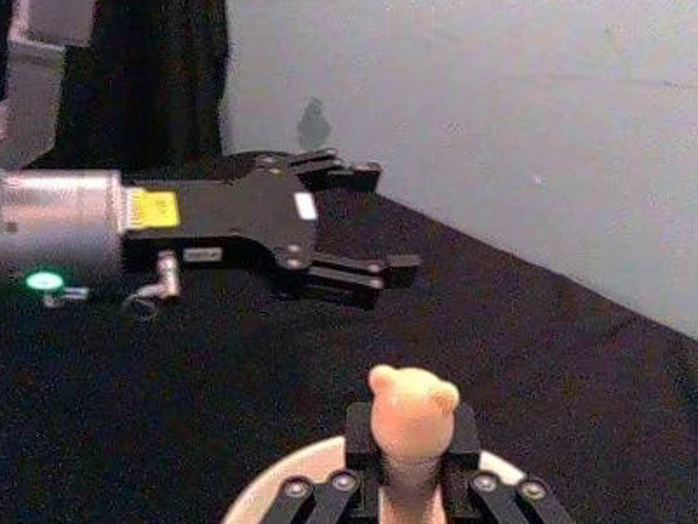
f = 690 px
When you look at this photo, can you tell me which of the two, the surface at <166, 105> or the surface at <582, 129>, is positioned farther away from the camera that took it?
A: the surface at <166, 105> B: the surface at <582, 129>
A

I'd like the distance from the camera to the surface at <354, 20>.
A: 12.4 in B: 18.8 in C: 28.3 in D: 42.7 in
C

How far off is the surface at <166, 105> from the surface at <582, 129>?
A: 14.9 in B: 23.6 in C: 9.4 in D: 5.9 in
B

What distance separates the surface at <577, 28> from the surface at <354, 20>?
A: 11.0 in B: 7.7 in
A

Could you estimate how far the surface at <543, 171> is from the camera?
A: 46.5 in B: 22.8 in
B

